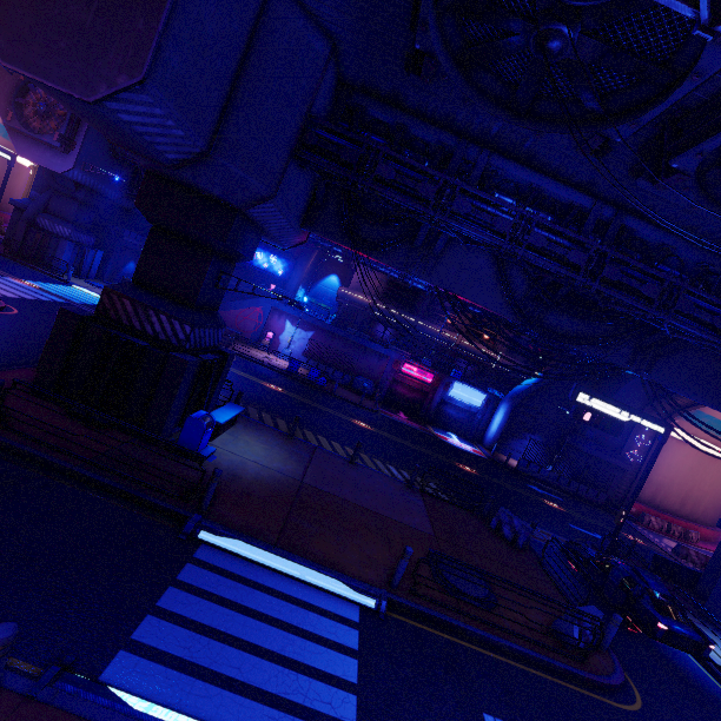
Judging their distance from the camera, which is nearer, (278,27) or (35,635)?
(35,635)

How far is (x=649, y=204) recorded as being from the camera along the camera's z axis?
11689 millimetres

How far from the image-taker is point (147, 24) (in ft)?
22.2

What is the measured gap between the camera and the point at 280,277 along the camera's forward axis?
4774cm

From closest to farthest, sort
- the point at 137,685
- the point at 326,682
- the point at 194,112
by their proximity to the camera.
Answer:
the point at 137,685, the point at 326,682, the point at 194,112

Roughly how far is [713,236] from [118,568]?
1819 cm

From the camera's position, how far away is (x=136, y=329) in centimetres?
1175

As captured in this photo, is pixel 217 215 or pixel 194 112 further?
pixel 217 215

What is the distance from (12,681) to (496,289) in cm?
1588

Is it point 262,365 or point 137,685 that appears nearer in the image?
point 137,685

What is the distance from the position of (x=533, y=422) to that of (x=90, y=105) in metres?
35.6

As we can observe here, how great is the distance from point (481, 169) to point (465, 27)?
5.08m

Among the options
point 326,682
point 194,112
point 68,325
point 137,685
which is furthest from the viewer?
point 68,325

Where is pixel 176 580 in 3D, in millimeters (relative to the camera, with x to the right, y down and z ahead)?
(-3502, 4180, 7209)

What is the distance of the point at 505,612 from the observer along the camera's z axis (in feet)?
33.6

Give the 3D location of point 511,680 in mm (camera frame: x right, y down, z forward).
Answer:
(3325, 7022, 8165)

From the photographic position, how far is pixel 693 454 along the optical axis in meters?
32.2

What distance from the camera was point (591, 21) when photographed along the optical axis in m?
6.30

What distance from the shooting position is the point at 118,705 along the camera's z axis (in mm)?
4800

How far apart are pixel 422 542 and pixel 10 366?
580 inches

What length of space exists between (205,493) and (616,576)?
45.5 ft

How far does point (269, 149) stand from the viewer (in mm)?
10645

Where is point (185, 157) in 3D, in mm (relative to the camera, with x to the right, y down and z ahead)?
(-4385, -5096, 9581)
